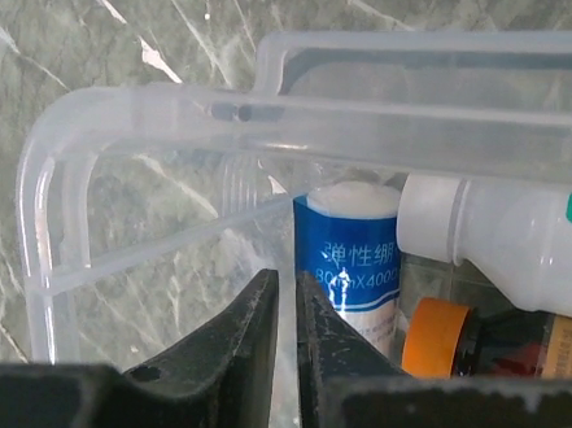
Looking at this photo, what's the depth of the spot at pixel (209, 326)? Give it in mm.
~107 millimeters.

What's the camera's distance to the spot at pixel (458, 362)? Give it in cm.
~15.1 centimeters.

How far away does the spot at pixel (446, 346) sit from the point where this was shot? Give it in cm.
~15.1 centimeters.

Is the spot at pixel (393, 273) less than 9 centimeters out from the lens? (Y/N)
N.

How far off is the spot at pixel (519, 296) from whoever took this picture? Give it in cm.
~14.0 centimeters.

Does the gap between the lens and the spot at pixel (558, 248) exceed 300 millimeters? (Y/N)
N.

